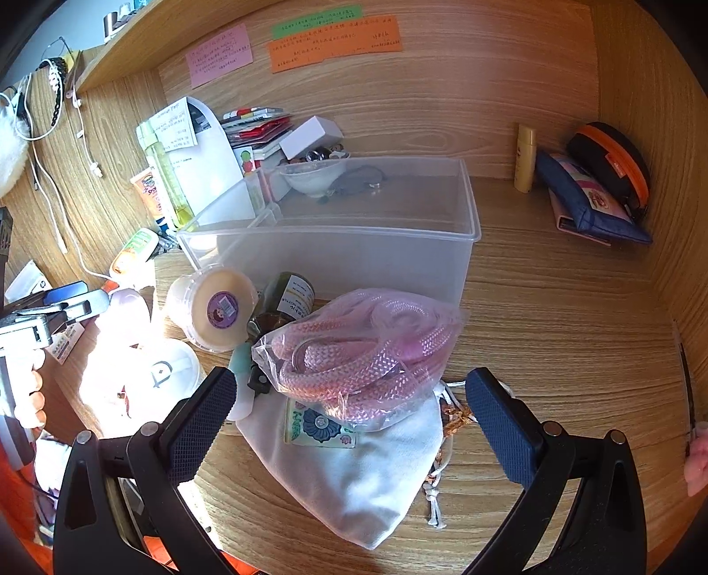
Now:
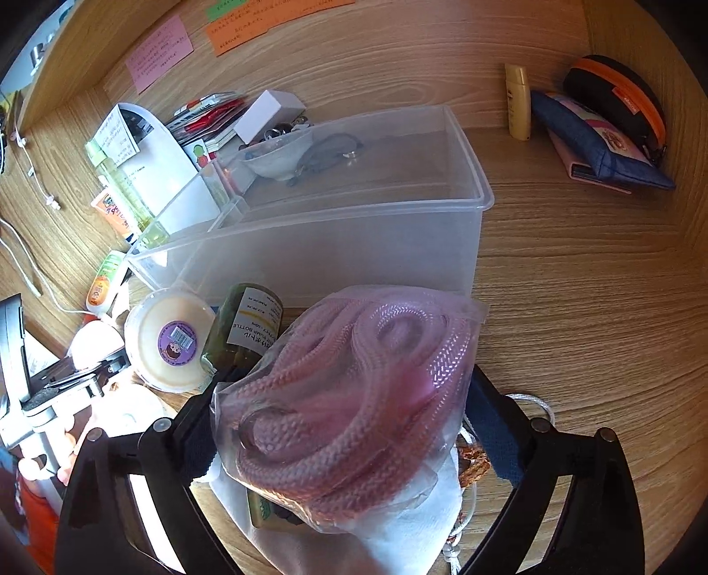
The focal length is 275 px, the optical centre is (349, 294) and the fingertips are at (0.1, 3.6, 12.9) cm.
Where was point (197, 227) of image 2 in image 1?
[234, 223]
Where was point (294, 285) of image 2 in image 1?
[322, 281]
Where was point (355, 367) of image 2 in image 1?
[373, 329]
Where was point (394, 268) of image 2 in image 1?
[403, 277]
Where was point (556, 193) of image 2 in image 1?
[541, 240]
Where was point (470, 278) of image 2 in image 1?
[459, 294]
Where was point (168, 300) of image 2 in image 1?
[222, 272]
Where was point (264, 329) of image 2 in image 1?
[304, 307]
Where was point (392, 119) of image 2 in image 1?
[415, 162]
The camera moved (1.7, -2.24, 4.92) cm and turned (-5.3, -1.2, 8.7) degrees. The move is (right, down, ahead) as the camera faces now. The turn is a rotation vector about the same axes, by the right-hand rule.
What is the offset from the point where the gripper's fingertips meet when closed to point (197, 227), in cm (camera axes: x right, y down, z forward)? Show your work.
In image 1: (234, 223)
Lens distortion: too large to triangulate
Depth by eye: about 24.5 cm
Right of the camera: about -15.7 cm
Down from the camera: about -6.9 cm
From the fingertips = (right, down, depth) - fingertips = (-15.7, -6.9, 24.5) - (0.1, 3.6, 12.9) = (-15.8, -10.5, 11.6) cm
Is that point where the fingertips would close? no
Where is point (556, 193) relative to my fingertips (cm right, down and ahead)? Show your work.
In image 1: (541, 240)
Lens distortion: too large to triangulate
Depth by eye: about 18.3 cm
Right of the camera: about 18.6 cm
Down from the camera: about -9.1 cm
From the fingertips = (right, down, depth) - fingertips = (18.6, -9.1, 18.3) - (0.1, 3.6, 12.9) = (18.5, -12.7, 5.4) cm
Is that point where the fingertips would close? no
